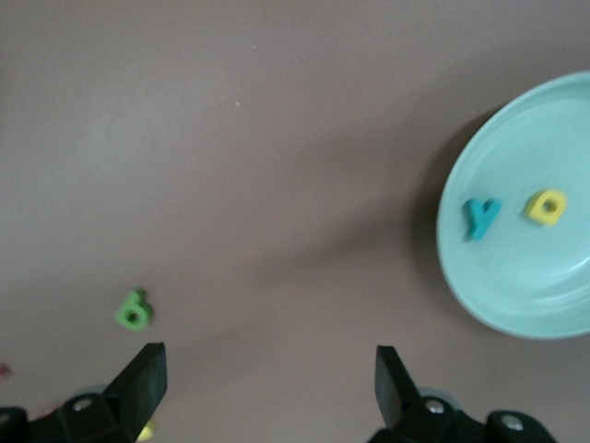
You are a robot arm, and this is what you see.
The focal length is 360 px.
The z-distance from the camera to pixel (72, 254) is 11.3 in.
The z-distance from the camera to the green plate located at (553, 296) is 11.7 in.
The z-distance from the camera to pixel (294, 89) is 10.1 in.
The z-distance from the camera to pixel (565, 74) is 10.1 in.
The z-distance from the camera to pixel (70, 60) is 9.8 in.
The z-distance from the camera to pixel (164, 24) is 9.6 in.
